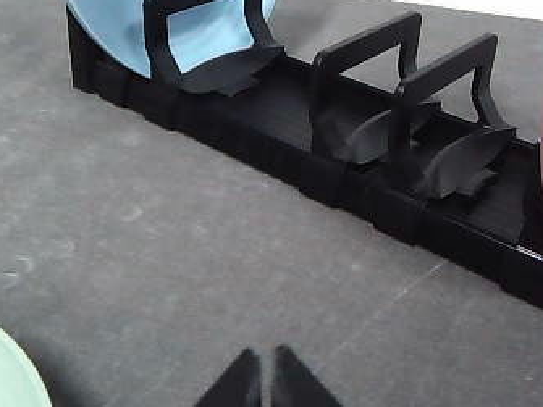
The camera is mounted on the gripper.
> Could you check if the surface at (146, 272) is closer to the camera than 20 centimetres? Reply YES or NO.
NO
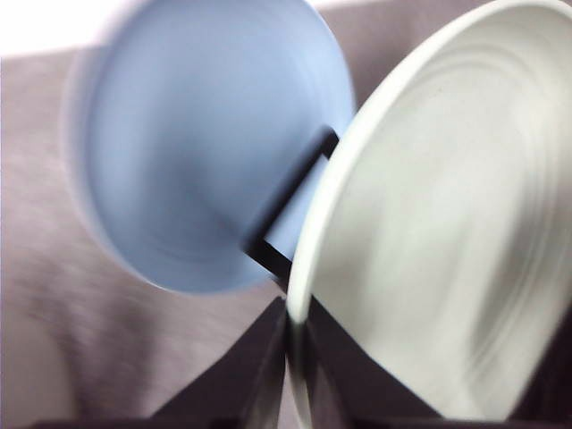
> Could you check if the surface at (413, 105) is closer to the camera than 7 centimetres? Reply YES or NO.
NO
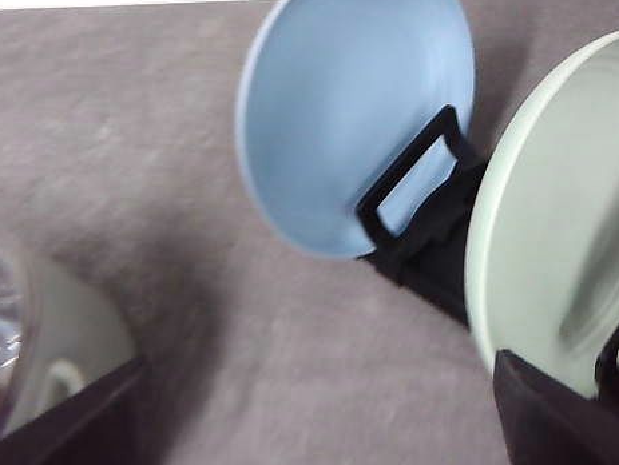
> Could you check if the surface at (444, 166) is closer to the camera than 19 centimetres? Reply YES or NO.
NO
